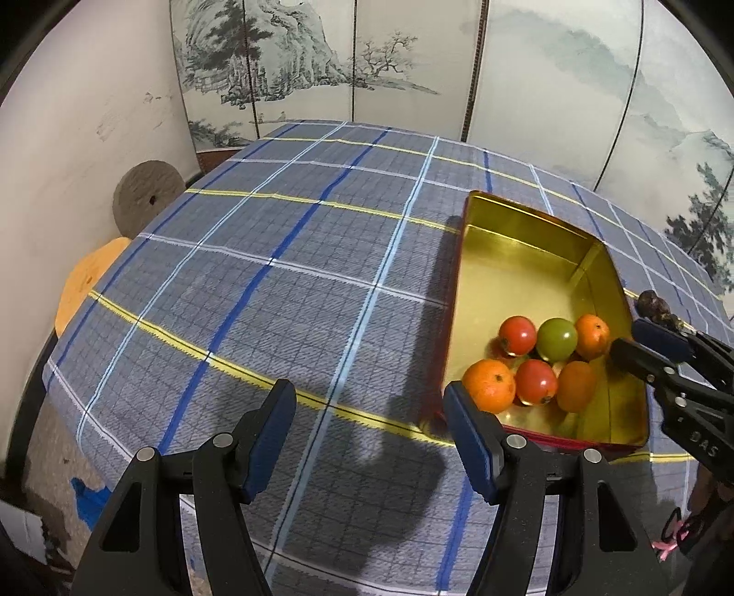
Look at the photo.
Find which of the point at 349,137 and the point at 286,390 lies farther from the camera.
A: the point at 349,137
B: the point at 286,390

A: the point at 349,137

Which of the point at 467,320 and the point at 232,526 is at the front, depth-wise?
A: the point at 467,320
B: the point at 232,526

B: the point at 232,526

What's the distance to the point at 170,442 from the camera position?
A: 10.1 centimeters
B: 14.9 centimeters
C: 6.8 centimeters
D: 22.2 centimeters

B: 14.9 centimeters

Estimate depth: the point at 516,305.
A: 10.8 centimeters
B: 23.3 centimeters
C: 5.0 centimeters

B: 23.3 centimeters

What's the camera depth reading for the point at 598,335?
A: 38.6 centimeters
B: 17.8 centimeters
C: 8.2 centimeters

B: 17.8 centimeters

